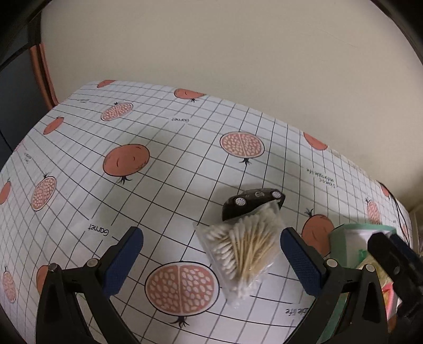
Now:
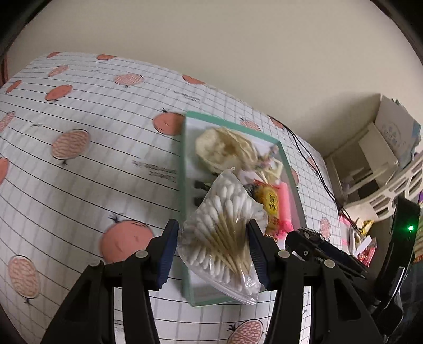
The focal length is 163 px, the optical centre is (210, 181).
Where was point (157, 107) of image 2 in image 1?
[300, 207]
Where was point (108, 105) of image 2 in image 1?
hidden
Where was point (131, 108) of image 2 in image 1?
hidden
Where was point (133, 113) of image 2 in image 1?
hidden
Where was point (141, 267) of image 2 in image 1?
on the gripper
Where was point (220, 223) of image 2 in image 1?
moved
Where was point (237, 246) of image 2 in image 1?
moved
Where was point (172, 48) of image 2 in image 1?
[282, 90]
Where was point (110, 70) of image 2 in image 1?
[207, 122]
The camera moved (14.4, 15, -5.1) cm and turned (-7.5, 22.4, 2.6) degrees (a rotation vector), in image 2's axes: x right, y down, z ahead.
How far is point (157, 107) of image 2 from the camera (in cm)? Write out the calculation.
Same point in image 1: (300, 207)
Lens distortion: too large to triangulate
Depth ≈ 28.4 cm
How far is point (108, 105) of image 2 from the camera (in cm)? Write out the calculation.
Same point in image 1: hidden, so can't triangulate
Depth ≈ 23.8 cm
